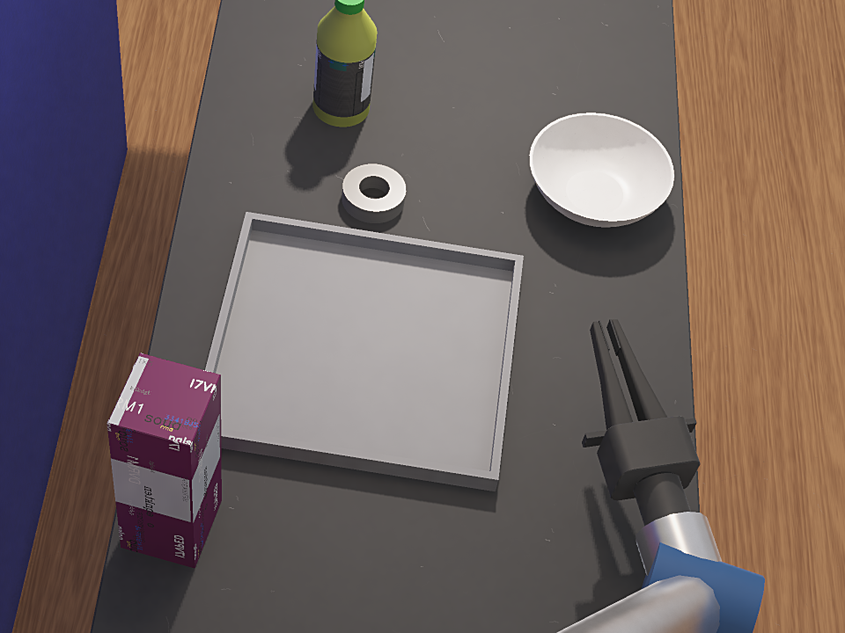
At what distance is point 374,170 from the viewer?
1.66m

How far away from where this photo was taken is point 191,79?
281.5 cm

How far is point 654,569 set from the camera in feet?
4.18

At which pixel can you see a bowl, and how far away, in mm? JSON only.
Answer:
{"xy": [600, 169], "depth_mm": 1707}

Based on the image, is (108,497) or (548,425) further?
(108,497)

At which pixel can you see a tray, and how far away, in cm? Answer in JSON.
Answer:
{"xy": [367, 351], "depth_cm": 153.3}

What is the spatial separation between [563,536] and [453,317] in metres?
0.26

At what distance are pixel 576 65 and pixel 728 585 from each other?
2.423 feet

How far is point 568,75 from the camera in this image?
179.7cm

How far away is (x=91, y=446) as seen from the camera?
7.675 feet

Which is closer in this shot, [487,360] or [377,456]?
[377,456]

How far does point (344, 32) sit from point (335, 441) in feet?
1.42

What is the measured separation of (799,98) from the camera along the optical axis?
2937 millimetres

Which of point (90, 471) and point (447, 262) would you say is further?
point (90, 471)

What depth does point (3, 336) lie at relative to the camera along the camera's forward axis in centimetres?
190.7

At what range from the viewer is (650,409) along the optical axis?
1.39 meters

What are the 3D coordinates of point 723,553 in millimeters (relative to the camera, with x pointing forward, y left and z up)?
(2333, -443, -348)

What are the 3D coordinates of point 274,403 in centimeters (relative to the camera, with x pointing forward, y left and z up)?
(148.6, 13.9, -8.2)

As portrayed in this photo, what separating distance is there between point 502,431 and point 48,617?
0.96m
